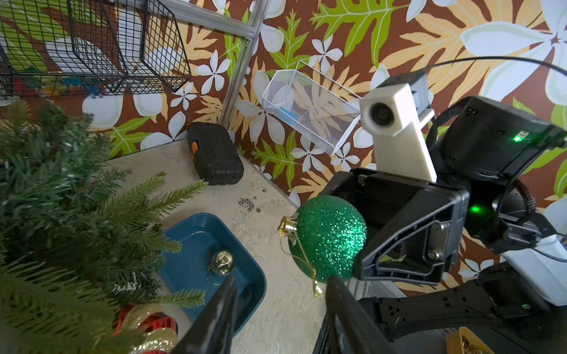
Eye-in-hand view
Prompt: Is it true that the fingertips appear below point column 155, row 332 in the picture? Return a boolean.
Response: false

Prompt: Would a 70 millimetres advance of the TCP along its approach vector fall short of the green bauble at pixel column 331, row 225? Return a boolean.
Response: false

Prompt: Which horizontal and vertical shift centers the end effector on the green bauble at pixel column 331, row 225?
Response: right: 31 millimetres, up: 4 millimetres

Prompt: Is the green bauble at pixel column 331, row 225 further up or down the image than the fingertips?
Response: up

